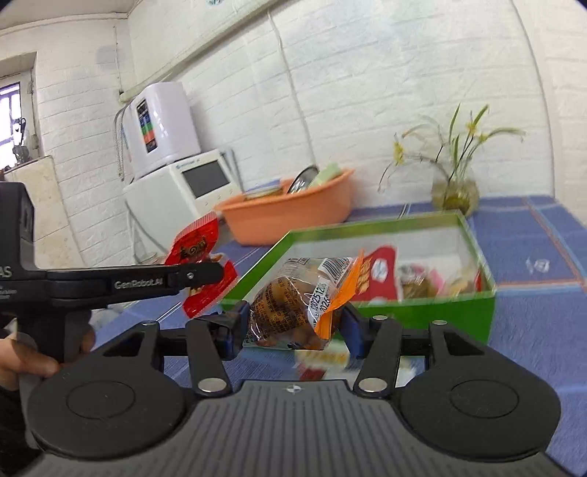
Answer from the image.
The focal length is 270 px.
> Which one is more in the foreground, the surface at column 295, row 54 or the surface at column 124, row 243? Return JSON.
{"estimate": "surface at column 295, row 54"}
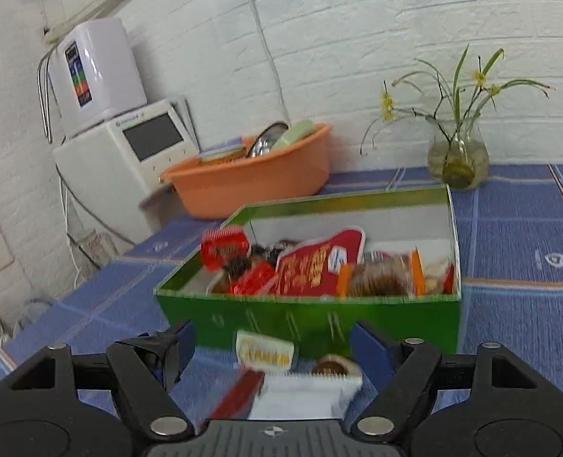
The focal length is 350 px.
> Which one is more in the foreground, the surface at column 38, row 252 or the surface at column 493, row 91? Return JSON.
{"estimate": "surface at column 493, row 91"}
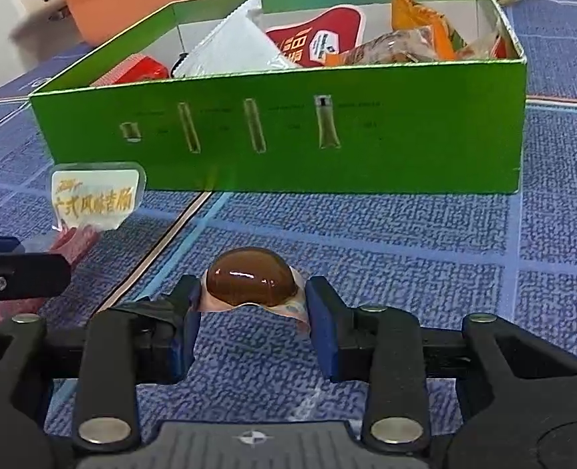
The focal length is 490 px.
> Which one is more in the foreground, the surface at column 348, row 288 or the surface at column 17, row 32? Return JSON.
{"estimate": "surface at column 348, row 288"}
